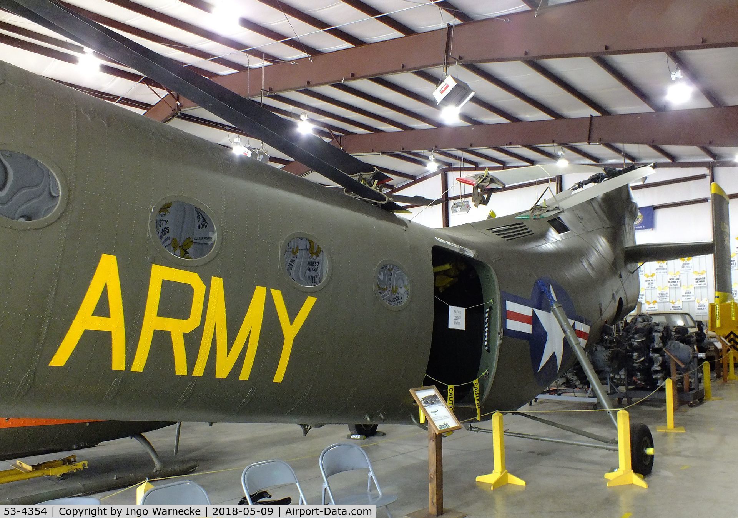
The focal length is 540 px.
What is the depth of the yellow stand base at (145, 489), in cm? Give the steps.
Edges: (151, 483), (136, 503)
True span ~ 18.5 cm
Span in the image = sqrt((151 - 136)**2 + (503 - 483)**2) = 25 px
Distance from the camera = focal length * true span / span in the image = 540 * 18.5 / 25 = 399.6 cm
